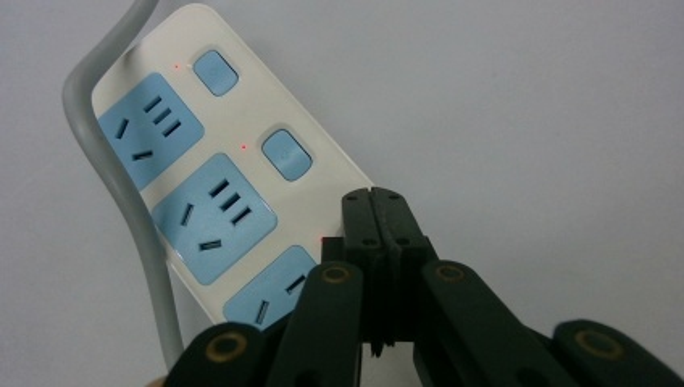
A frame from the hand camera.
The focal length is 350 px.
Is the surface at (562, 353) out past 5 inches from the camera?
nope
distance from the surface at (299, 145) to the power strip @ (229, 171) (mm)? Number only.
25
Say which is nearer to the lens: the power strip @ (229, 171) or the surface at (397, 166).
power strip @ (229, 171)
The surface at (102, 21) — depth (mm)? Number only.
171
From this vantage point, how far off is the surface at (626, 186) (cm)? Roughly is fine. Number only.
13
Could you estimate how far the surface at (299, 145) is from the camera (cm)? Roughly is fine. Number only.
12
